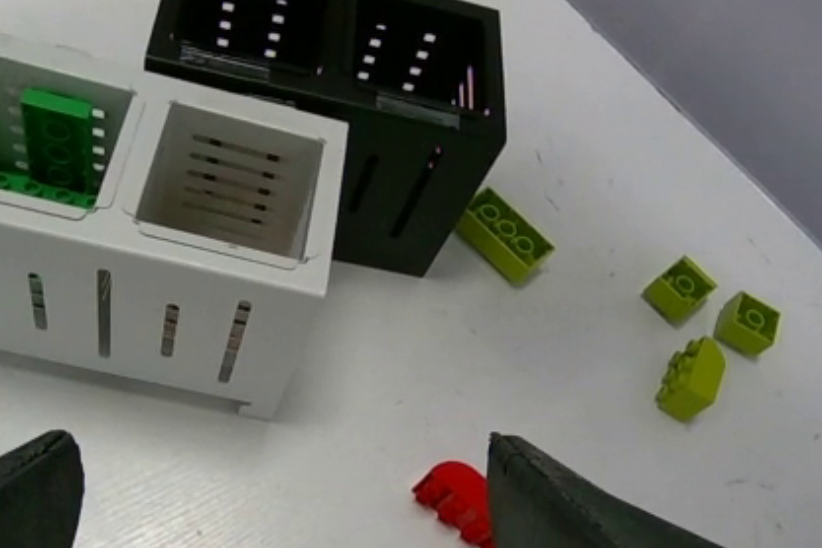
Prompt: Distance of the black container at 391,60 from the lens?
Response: 0.475 metres

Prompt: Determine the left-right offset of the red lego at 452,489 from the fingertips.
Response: Right 0.081 metres

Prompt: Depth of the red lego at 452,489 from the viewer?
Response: 0.410 metres

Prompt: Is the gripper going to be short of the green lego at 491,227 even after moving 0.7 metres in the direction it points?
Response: No

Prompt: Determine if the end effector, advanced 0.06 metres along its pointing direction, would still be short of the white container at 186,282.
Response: Yes

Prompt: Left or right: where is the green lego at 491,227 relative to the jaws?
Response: Right

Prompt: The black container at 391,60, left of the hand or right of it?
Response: Right

